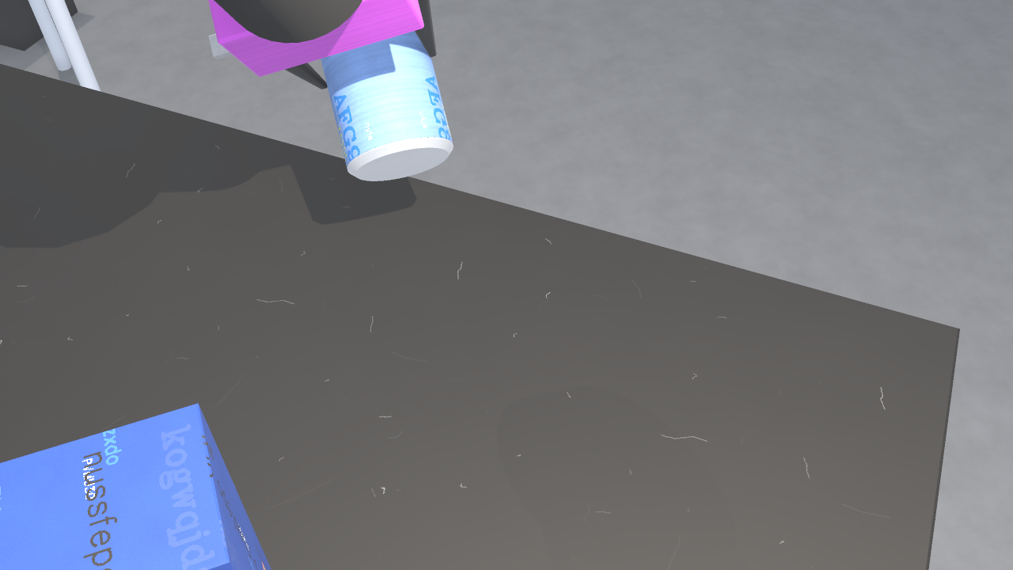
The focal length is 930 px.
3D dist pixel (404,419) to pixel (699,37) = 163.0 centimetres
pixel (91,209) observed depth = 71.5 centimetres
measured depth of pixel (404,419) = 57.7 centimetres
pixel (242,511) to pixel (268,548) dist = 13.6 centimetres
